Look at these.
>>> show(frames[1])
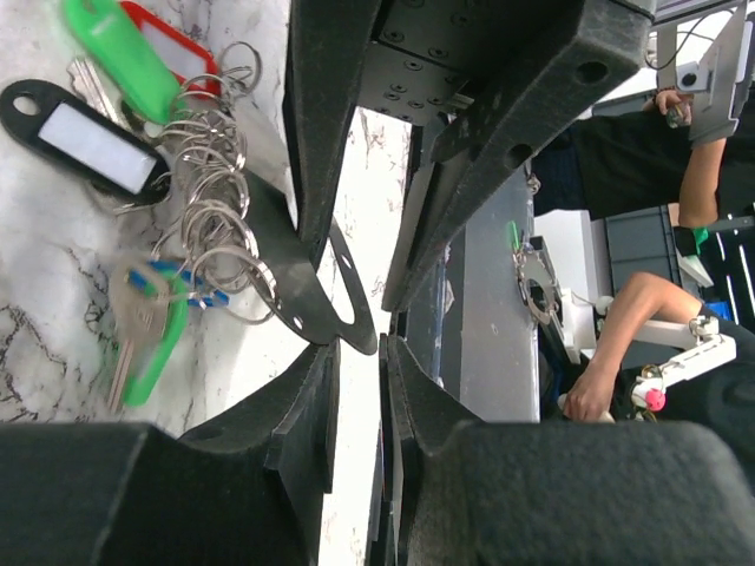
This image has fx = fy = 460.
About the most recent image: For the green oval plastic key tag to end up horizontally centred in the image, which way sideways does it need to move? right
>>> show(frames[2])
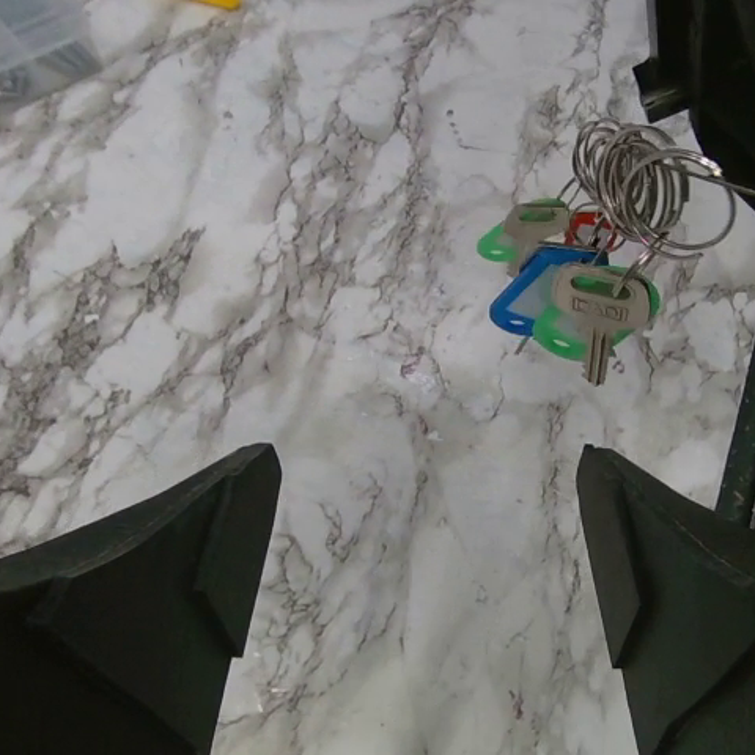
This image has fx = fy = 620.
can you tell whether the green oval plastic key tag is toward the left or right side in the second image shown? right
